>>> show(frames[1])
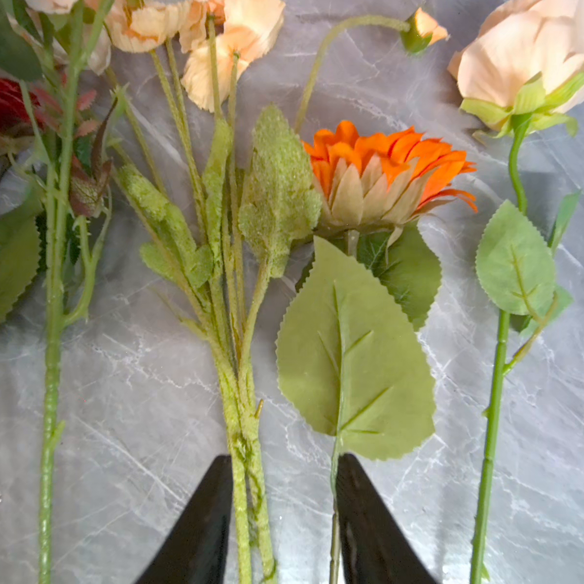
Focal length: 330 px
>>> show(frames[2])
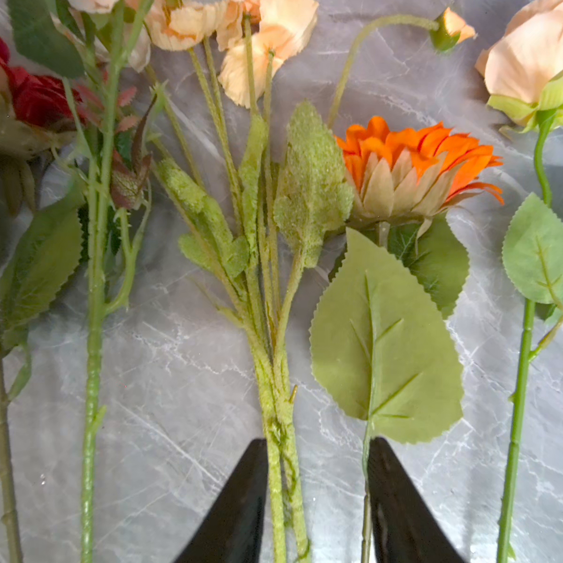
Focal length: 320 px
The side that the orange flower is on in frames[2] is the right.
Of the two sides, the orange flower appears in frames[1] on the right.
